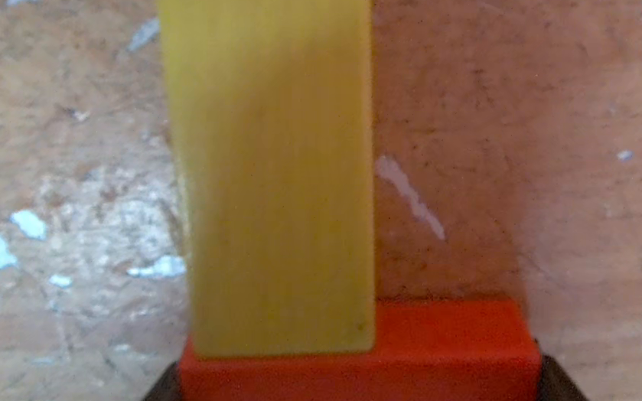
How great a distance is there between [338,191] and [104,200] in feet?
0.151

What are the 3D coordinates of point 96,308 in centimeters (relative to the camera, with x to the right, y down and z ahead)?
(-4.2, 1.8, 10.8)

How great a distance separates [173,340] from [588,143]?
0.087 m

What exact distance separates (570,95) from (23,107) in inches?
3.78

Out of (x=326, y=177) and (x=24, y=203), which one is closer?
(x=326, y=177)

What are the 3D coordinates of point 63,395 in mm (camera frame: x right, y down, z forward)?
(-50, 34, 116)

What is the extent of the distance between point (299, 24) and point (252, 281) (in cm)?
3.8

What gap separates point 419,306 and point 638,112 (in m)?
0.052

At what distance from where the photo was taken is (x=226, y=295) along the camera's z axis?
87 millimetres

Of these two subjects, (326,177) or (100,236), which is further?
(100,236)

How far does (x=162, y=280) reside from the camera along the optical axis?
10.5 cm

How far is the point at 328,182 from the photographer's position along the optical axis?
0.258ft

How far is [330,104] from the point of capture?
7.4 centimetres

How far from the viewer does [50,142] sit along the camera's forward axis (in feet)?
0.310

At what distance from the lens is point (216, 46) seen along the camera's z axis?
72 millimetres

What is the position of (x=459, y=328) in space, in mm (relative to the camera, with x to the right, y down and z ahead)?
(25, 20, 95)

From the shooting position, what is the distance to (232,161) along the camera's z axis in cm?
7.8

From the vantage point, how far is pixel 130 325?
0.109m

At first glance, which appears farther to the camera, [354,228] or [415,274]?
[415,274]

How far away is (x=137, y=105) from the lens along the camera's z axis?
0.299 feet

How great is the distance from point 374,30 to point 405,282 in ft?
0.150
